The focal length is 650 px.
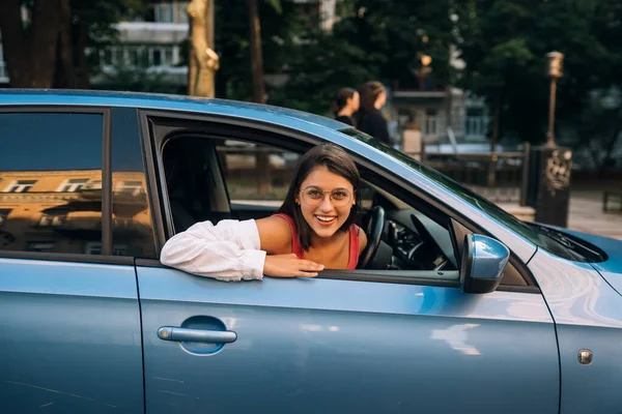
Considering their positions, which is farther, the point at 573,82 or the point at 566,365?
the point at 573,82

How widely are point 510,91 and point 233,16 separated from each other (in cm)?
1327

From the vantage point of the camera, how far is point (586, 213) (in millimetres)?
15719

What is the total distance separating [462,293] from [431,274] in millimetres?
163

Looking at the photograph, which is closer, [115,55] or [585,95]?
[585,95]

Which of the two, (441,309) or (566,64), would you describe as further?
(566,64)

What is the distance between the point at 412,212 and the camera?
12.8 ft

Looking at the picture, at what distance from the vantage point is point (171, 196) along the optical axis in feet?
9.74

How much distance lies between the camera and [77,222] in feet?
7.27

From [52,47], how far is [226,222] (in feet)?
39.4

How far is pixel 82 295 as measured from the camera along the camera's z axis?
2.06 m

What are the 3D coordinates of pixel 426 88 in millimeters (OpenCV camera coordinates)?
(8225, -8446, 46000)

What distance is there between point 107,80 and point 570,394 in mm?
28930

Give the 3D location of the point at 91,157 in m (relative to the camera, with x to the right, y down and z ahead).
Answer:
(-0.75, -0.17, 2.22)

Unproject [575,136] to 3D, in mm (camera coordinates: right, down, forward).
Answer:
(14443, -3872, 35250)

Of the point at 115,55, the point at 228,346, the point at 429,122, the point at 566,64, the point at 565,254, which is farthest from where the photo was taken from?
the point at 429,122

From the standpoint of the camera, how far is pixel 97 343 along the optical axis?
2.01 m

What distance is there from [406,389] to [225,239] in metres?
0.78

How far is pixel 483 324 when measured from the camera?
207 cm

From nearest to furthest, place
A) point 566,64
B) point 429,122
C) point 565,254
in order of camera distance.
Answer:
point 565,254 → point 566,64 → point 429,122

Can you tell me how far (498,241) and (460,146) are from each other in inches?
1500

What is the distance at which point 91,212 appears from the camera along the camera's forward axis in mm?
2209

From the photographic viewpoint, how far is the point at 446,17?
25.2 meters
